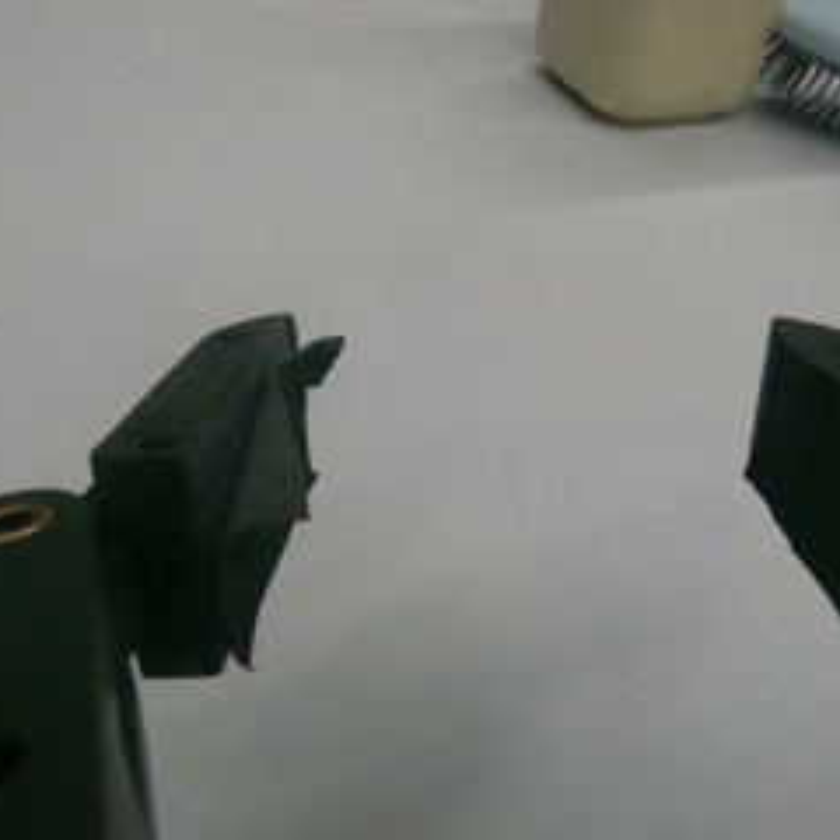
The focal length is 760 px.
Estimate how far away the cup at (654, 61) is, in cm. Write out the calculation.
Actual size ≈ 9.0 cm
Endpoints: (544, 61), (761, 61)
Size in pixels = 761 - 544 = 217 px
Depth = focal length × actual size / size in pixels = 760 × 9.0 / 217 = 31.5 cm
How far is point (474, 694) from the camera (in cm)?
13.7
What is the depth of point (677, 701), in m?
0.141
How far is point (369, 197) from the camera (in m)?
0.254
